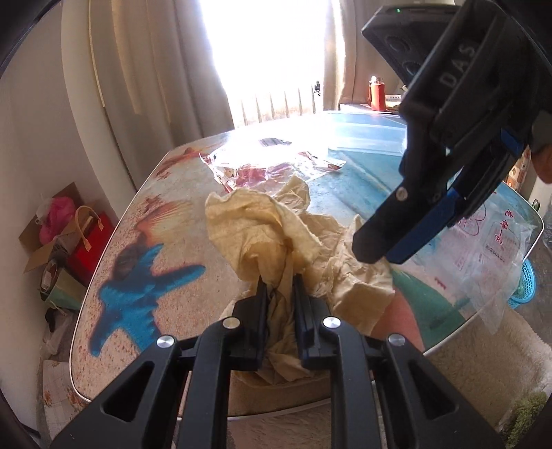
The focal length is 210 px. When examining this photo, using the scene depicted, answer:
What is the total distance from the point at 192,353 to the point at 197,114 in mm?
1148

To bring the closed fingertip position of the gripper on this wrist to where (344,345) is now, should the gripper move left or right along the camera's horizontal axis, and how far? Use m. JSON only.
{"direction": "right", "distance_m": 0.023}

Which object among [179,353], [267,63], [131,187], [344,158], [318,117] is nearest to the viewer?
[179,353]

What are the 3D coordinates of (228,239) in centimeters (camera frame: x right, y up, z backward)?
(-2.5, -0.3, -10.8)

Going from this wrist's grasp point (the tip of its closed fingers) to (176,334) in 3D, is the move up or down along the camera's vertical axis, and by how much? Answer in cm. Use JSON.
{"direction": "down", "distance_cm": 3.1}

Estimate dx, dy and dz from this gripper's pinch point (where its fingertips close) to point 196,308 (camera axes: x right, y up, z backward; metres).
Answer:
(-0.054, -0.016, 0.000)

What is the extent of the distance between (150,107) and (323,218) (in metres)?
1.21

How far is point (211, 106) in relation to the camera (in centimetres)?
90.4

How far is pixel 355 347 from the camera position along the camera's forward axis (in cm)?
6.1

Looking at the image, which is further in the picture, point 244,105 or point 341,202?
point 244,105

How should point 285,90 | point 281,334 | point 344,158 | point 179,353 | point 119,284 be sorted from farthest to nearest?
1. point 285,90
2. point 344,158
3. point 119,284
4. point 281,334
5. point 179,353

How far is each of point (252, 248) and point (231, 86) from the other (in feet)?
7.36

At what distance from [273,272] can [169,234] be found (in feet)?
0.48

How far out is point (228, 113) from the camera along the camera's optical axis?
956mm

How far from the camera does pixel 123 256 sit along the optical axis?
185 mm

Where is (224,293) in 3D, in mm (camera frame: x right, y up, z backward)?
(-35, -41, -138)

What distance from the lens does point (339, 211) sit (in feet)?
0.61

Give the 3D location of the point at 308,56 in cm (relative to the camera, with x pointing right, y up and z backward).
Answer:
(32.5, 177.0, -155.8)

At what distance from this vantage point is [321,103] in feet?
3.86

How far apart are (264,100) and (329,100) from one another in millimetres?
1028

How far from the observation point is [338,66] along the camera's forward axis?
0.93 metres

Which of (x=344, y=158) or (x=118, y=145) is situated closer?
(x=344, y=158)

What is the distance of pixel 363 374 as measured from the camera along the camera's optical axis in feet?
0.16

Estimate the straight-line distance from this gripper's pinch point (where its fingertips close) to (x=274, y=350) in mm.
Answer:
45

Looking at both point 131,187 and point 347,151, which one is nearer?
point 347,151

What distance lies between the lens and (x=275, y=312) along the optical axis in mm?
98

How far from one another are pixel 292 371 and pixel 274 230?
0.232ft
